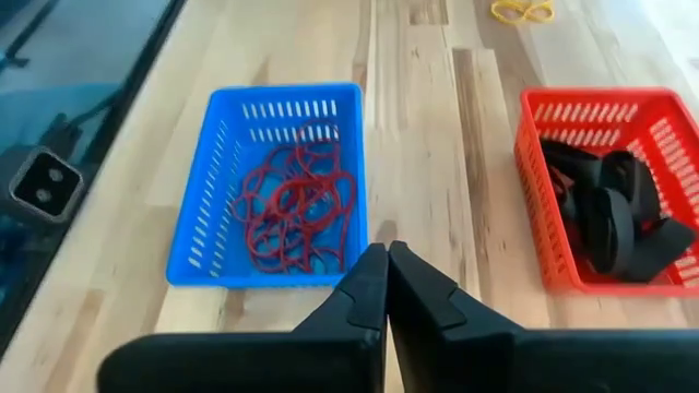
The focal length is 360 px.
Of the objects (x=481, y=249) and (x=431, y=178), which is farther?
(x=431, y=178)

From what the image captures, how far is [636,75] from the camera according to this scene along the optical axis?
1.135ft

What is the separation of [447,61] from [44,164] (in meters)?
0.357

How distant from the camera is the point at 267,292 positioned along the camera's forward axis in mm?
249

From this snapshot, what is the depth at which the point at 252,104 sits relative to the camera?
0.279 m

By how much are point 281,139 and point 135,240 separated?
0.138 meters

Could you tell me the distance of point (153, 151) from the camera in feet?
1.030

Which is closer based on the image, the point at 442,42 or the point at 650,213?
the point at 650,213

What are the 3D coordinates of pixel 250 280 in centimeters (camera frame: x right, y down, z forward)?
(-6.0, 4.8, 20.2)

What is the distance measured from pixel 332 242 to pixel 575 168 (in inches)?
7.28

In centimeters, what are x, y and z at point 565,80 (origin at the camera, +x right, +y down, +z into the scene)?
(20.5, -11.4, 34.5)

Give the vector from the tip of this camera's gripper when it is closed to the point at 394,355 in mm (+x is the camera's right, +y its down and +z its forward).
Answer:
(14, 83, 117)

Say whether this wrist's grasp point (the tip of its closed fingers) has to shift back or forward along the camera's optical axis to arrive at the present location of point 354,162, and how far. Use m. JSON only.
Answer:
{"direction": "forward", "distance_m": 0.138}

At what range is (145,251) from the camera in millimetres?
266

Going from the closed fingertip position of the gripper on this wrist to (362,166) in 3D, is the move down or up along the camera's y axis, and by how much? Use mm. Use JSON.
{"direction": "up", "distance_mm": 38}

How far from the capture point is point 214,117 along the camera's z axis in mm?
263

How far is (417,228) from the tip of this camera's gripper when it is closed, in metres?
0.165

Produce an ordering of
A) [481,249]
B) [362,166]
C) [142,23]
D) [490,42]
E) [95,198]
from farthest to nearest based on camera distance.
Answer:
[142,23] > [490,42] > [95,198] > [481,249] > [362,166]

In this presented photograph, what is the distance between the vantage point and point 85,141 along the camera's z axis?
32.0cm

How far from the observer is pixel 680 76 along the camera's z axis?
1.126 feet

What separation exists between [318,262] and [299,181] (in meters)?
0.064

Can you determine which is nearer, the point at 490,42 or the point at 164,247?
the point at 164,247

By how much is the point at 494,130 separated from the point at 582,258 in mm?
130

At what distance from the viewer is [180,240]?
210mm

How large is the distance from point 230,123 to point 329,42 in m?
0.163

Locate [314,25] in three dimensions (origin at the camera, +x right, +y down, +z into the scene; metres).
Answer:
(-0.048, -0.193, 0.400)

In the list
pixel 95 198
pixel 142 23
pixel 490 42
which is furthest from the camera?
pixel 142 23
